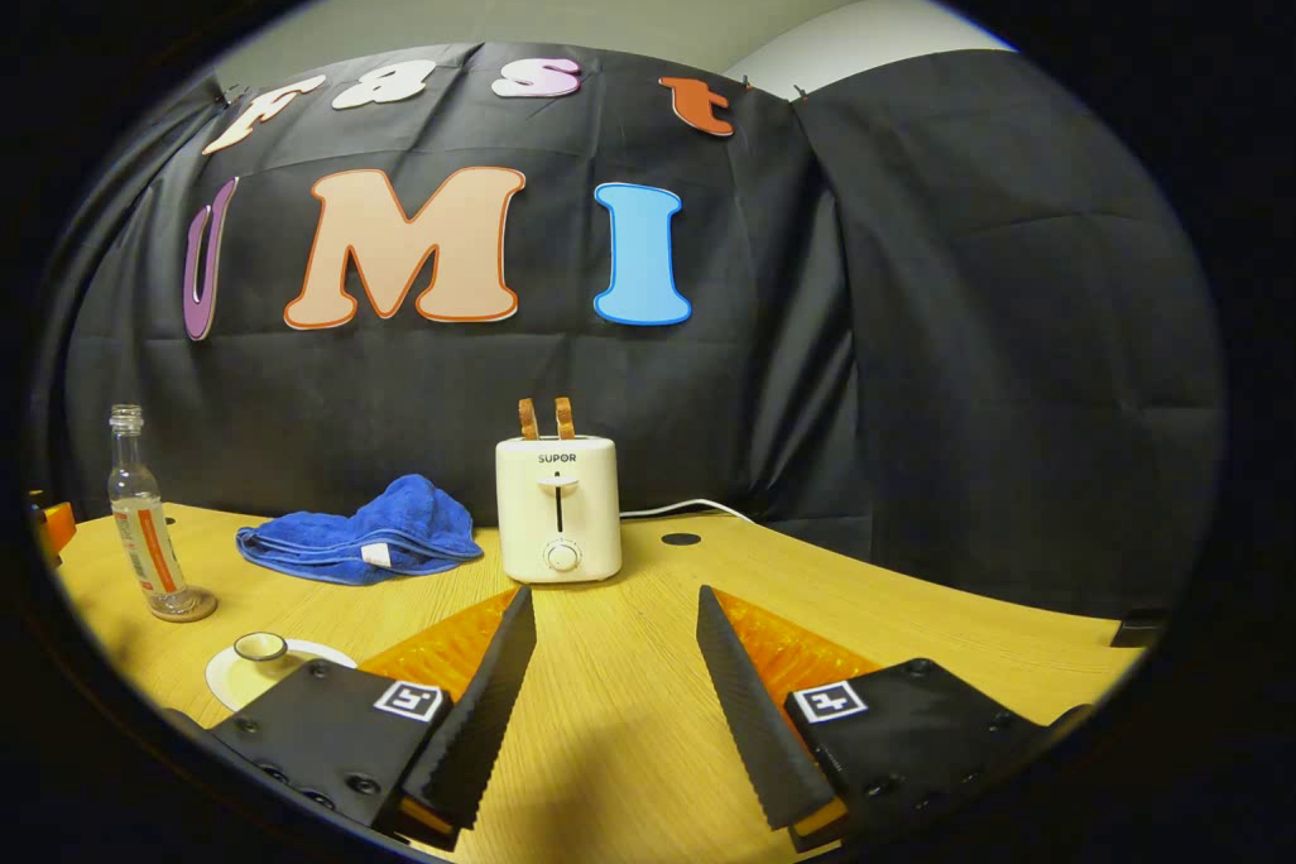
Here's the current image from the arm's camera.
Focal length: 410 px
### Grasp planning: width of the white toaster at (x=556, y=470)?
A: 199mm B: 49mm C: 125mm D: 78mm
C: 125mm

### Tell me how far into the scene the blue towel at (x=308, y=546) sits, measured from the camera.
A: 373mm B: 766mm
A: 373mm

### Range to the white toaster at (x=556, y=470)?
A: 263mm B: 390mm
B: 390mm

